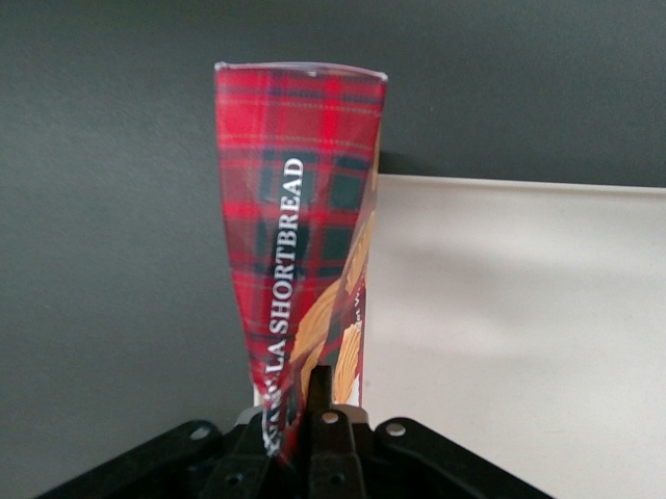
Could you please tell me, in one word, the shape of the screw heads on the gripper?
Round

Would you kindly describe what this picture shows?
A black gripper is holding a red tartan shortbread package in front of a dark grey surface, with a pale, flat-looking object to the right.

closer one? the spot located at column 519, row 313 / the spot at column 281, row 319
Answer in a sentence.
For the spot located at column 519, row 313 versus the spot at column 281, row 319, closer to the camera is the spot at column 281, row 319.

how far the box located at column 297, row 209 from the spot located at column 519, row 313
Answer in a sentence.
The estimated distance from the spot located at column 519, row 313 to the box located at column 297, row 209 is 208 millimeters.

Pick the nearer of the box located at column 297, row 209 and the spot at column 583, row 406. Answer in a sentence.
When the box located at column 297, row 209 and the spot at column 583, row 406 are compared by distance to the camera, the closer is the box located at column 297, row 209.

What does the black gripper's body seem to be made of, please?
It seems to be made of black plastic.

